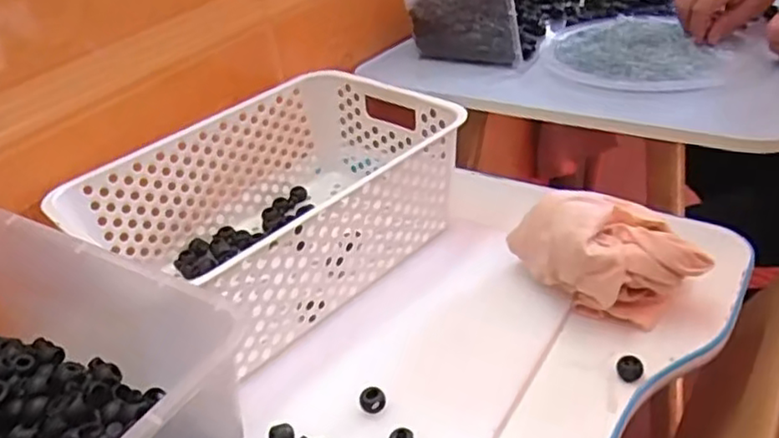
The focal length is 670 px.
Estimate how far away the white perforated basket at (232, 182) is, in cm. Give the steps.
Opposite edges: (43, 211), (466, 113)
Actual size ≈ 37.8 cm
Size in pixels = √((466 − 43)² + (211 − 113)²) = 434 px
Depth = focal length × actual size / size in pixels = 670 × 37.8 / 434 = 58.4 cm
